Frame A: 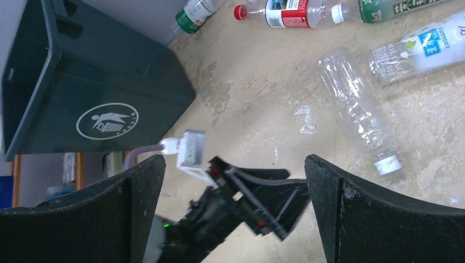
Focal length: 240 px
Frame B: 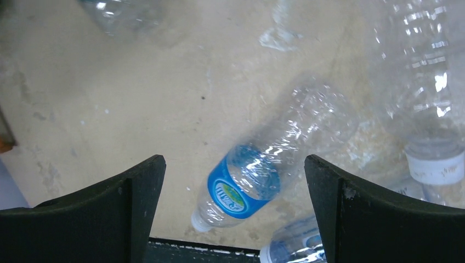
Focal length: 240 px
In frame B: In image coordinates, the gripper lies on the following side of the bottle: left.
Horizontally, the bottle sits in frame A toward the right.
